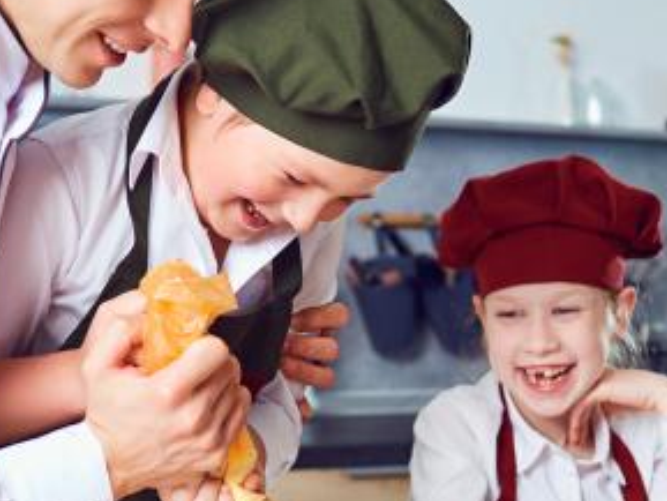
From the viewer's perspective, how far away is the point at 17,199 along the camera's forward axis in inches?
61.0

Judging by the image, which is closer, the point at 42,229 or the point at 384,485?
the point at 42,229

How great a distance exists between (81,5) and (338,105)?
0.21 m

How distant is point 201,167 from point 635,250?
1016 mm

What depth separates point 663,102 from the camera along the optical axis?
4.44 meters

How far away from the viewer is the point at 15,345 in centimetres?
159

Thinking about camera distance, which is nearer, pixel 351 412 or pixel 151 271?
pixel 151 271

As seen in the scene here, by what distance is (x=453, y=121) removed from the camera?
4101mm

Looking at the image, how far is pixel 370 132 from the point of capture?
149 centimetres

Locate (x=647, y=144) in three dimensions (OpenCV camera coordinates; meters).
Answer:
(0.76, -0.26, 4.47)

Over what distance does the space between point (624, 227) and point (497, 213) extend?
17 centimetres

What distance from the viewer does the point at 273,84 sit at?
4.84 feet

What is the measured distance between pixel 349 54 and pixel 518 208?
0.98 metres

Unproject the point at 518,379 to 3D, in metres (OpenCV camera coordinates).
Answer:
(0.24, 0.17, 2.38)

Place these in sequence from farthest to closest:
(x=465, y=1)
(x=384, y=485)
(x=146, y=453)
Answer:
(x=465, y=1), (x=384, y=485), (x=146, y=453)

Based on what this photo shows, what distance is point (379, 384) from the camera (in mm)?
4153

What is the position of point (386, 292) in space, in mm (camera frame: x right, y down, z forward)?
(117, 91, 4058)

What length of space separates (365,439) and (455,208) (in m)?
1.00

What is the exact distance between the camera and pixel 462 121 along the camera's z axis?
4.09 meters

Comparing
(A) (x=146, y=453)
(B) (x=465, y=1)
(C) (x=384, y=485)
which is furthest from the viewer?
(B) (x=465, y=1)

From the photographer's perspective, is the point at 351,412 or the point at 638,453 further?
the point at 351,412

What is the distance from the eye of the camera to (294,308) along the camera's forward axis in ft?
5.96

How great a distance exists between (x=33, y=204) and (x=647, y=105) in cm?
305
